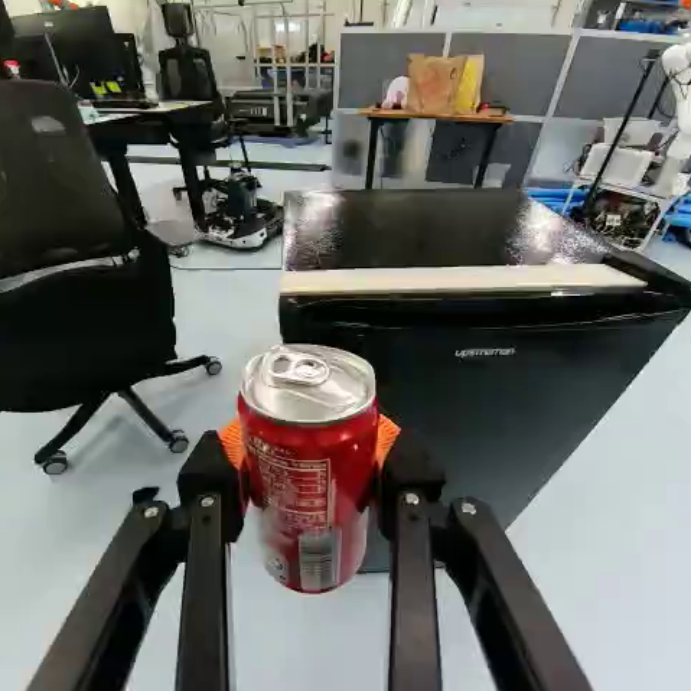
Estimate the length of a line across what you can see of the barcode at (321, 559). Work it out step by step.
True span ≈ 1.7 cm
Endpoints: (299, 559), (338, 559)
Apparent span = 338 - 299 = 39 px
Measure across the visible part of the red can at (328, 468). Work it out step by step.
True span ≈ 4.9 cm
Endpoints: (248, 468), (374, 468)
Apparent span = 374 - 248 = 126 px
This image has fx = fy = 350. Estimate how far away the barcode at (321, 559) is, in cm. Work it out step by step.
Depth = focal length · true span / apparent span = 350 · 1.7 / 39 = 15.3 cm
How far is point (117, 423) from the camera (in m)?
1.23
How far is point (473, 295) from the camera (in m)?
0.38
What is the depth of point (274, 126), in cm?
531.4
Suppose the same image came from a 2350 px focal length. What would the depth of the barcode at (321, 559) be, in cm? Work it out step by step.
Depth = focal length · true span / apparent span = 2350 · 1.7 / 39 = 102.4 cm
